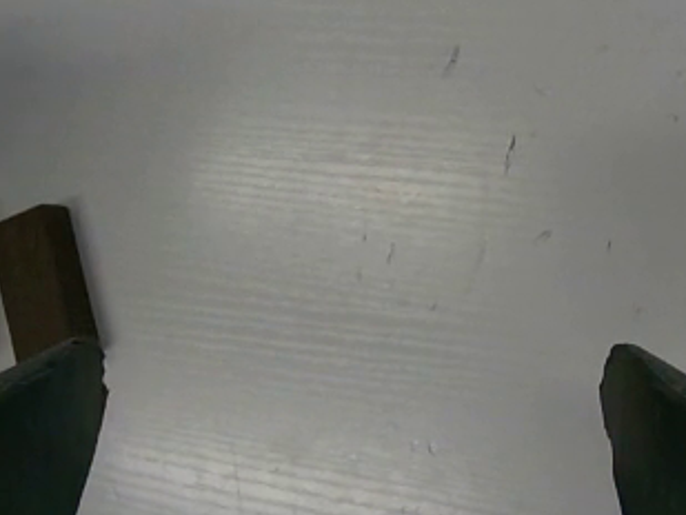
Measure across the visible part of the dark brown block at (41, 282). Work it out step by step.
True size ≈ 3.3 cm
Opposite edges: (0, 292), (82, 273)
Size in pixels = sqrt((82 - 0)^2 + (292 - 273)^2) = 84 px
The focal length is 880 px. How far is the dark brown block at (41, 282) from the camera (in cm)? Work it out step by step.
Distance from the camera = focal length * true size / size in pixels = 880 * 3.3 / 84 = 34.6 cm
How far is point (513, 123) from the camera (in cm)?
27.8
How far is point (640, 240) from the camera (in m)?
0.263
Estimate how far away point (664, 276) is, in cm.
26.0
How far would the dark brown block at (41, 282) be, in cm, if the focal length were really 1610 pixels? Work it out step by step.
Distance from the camera = focal length * true size / size in pixels = 1610 * 3.3 / 84 = 63.2 cm
